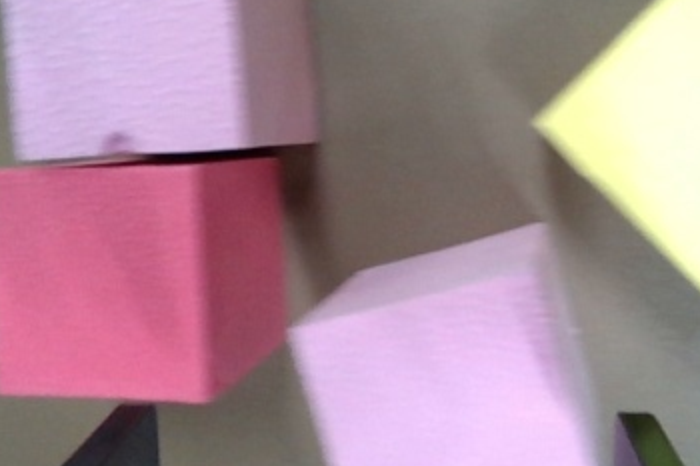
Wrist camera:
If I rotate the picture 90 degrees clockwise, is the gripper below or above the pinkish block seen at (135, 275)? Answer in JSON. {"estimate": "below"}
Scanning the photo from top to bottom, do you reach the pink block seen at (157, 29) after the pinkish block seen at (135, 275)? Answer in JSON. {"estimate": "no"}
